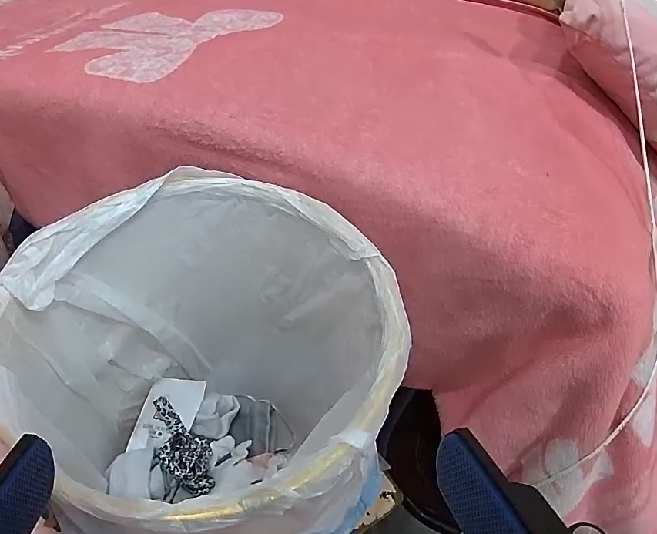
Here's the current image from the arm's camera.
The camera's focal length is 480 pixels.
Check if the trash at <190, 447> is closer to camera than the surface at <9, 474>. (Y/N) N
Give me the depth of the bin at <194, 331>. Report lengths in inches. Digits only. 16.8
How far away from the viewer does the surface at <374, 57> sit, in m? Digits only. 0.482
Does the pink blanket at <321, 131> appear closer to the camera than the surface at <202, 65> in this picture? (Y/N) Y
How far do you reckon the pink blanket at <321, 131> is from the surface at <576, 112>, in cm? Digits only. 30.4
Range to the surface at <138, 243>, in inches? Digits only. 13.3
